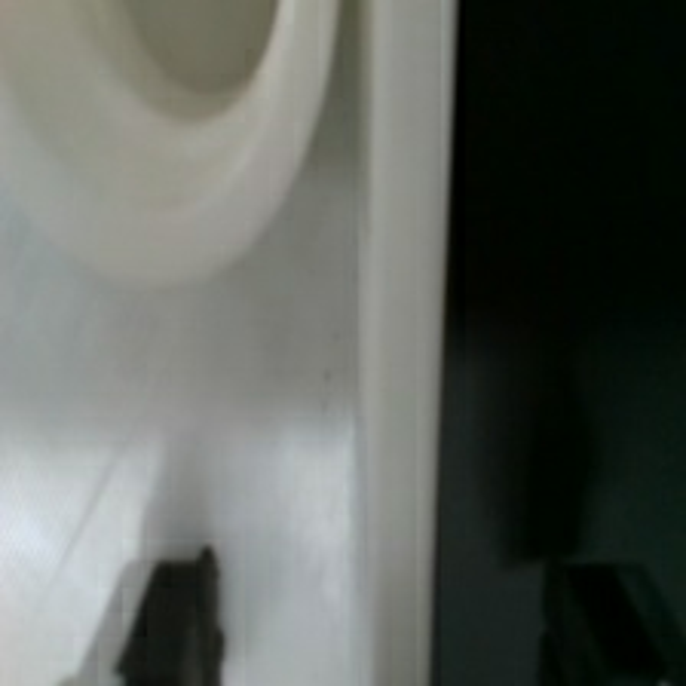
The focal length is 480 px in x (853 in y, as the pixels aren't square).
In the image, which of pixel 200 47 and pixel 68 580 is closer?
pixel 200 47

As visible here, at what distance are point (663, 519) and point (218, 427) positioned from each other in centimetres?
8.7

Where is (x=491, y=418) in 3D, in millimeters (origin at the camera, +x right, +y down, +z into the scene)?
(27, 8, 91)

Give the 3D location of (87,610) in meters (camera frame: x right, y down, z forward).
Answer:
(-0.052, 0.031, 0.097)

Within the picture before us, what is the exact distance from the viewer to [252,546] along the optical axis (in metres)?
0.095

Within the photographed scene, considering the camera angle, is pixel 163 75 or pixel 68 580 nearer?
pixel 163 75

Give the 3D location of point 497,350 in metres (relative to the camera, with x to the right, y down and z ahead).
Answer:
(0.027, 0.001, 0.087)

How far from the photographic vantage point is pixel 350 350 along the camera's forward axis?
0.086 metres

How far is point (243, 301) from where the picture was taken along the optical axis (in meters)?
0.083

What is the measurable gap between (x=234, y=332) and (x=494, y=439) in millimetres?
50

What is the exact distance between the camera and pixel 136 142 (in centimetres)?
7.3

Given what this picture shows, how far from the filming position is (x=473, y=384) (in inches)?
3.50

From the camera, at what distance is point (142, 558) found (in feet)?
0.310

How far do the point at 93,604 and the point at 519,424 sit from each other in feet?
0.281

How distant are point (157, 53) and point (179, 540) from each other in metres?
0.050

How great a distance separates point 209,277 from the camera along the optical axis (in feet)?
0.268

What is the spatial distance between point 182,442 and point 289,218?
3.2 cm

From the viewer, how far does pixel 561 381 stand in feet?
0.293

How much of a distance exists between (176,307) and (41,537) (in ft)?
0.128

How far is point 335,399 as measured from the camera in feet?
0.289
